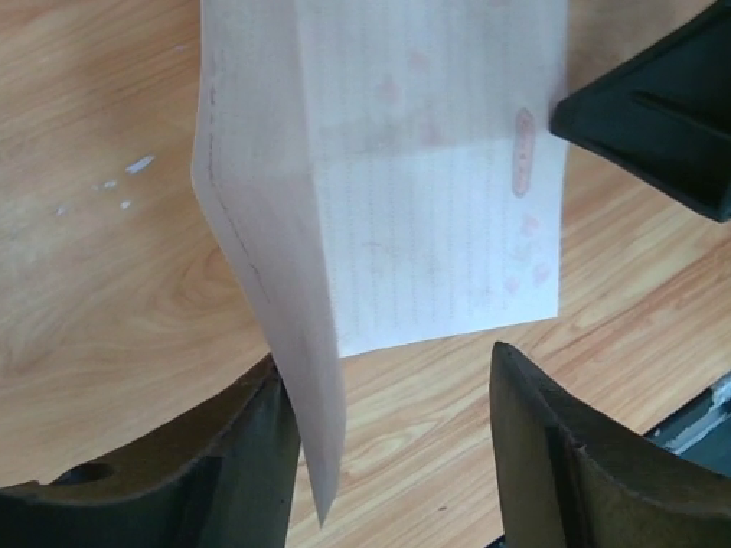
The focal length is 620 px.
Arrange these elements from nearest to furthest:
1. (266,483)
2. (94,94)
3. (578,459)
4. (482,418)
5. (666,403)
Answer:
(578,459)
(266,483)
(94,94)
(482,418)
(666,403)

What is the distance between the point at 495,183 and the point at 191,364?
0.130 meters

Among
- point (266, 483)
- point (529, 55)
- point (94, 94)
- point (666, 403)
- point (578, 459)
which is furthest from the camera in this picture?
point (666, 403)

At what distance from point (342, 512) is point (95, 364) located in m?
0.111

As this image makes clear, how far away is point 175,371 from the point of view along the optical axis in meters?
0.215

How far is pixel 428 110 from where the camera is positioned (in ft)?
0.736

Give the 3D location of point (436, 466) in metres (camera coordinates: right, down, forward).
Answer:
(0.030, 0.081, 0.259)

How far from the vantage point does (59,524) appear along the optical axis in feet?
0.148

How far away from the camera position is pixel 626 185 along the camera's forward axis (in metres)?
0.262

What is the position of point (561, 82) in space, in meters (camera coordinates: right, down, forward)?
(0.077, -0.075, 0.240)

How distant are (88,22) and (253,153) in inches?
2.32

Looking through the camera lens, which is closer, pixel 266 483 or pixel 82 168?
pixel 266 483

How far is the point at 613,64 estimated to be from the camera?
24.6 cm

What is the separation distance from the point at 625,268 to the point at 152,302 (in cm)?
19.6

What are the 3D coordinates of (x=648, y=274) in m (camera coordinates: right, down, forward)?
(0.129, 0.000, 0.276)

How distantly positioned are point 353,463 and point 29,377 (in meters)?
0.118

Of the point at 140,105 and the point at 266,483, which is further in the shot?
the point at 140,105

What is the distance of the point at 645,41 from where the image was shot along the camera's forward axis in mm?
249

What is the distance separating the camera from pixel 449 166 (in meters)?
0.232

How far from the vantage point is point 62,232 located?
0.638 feet

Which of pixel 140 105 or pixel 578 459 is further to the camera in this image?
pixel 140 105

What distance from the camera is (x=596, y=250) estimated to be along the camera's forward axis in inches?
10.37

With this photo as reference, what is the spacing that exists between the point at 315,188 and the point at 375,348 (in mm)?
65
